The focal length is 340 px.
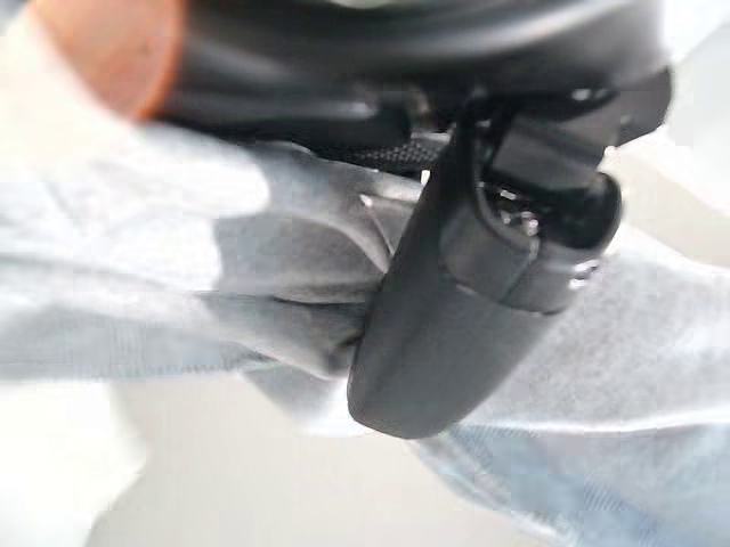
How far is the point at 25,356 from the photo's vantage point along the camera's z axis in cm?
8.1

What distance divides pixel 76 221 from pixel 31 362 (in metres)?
0.044

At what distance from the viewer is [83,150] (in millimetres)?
58

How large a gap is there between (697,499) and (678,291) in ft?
0.226

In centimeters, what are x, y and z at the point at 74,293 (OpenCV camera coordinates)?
(-6.6, 0.1, 7.5)

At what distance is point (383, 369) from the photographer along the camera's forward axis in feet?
0.238

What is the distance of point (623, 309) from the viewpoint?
8.2cm

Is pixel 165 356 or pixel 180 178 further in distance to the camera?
pixel 165 356

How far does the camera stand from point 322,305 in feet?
0.264

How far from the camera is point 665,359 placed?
8.2cm

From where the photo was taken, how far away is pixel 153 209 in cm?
6.5

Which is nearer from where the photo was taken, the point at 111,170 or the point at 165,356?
the point at 111,170

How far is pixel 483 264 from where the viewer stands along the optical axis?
0.053 meters

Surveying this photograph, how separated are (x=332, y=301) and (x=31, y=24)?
0.208 feet

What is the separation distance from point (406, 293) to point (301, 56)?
3.9cm

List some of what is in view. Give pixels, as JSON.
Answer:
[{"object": "cloth", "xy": [171, 285]}]

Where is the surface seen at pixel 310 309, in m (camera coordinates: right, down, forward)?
(-0.016, 0.005, 0.080)
